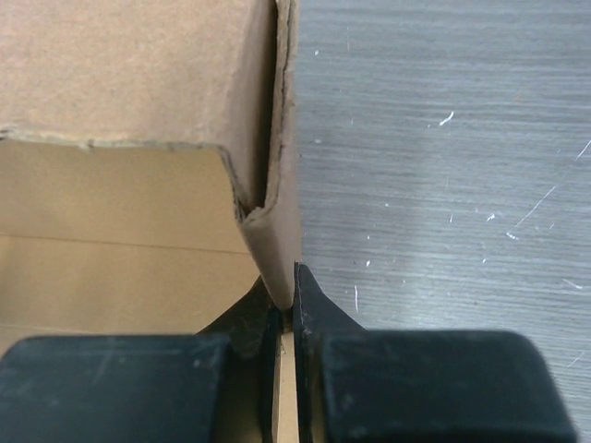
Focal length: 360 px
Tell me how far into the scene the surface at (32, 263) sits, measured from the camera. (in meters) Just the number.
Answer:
0.266
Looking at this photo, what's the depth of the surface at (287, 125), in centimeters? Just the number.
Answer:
9.2
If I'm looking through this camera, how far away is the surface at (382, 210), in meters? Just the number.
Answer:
0.246
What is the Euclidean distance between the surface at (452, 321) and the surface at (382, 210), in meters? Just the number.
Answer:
0.086
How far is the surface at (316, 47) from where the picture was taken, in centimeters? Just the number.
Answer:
25.7
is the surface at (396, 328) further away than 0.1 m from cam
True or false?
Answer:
true
